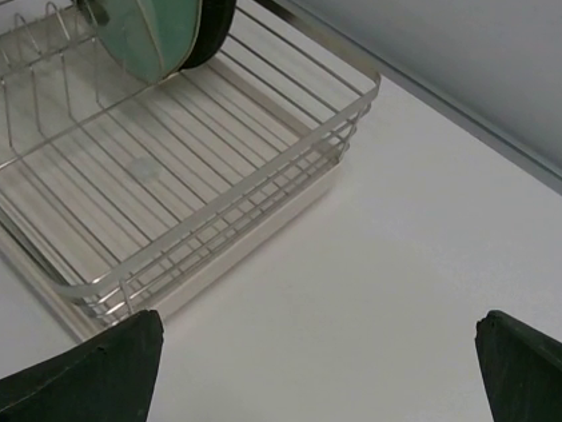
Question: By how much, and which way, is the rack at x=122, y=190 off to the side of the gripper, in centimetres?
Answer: Lining my fingers up with the rack at x=122, y=190 takes a sideways move of 19.3 cm left.

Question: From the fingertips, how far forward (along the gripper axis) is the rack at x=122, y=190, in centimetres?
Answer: Along the tool axis, the rack at x=122, y=190 sits beyond the tool tip by 29.1 cm.

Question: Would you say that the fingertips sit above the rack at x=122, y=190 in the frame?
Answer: No.

